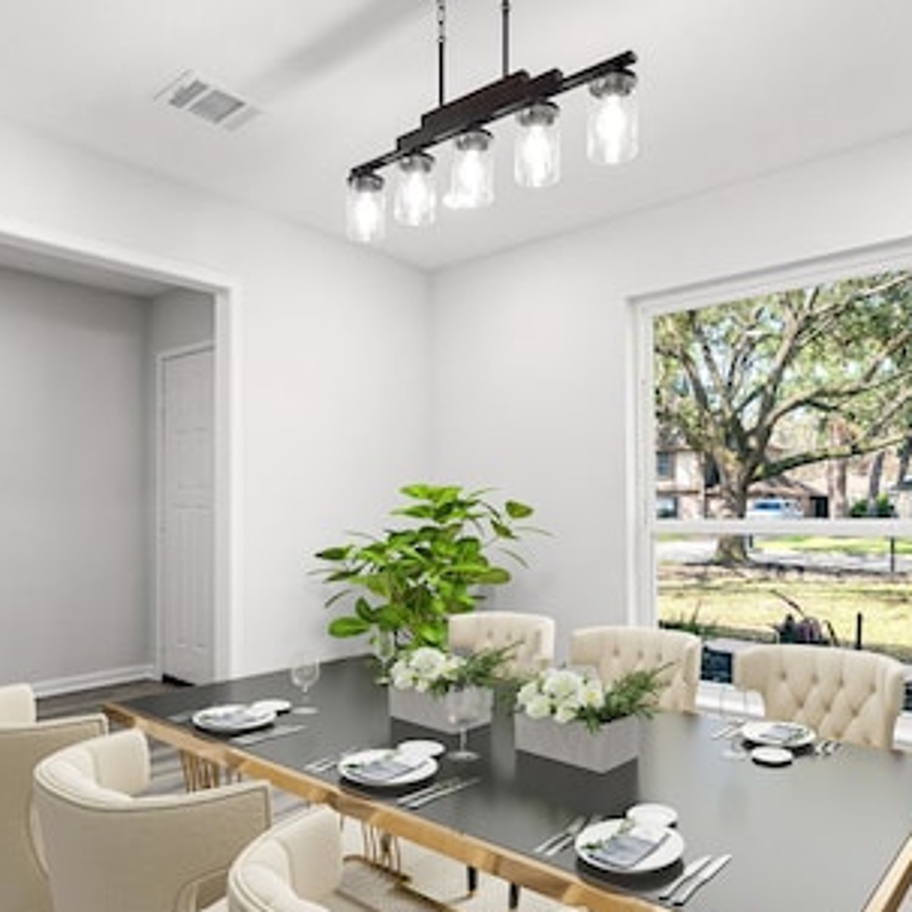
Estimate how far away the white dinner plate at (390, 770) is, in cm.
172.6
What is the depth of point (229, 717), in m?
2.120
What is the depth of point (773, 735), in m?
1.920
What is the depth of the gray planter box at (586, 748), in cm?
176.2
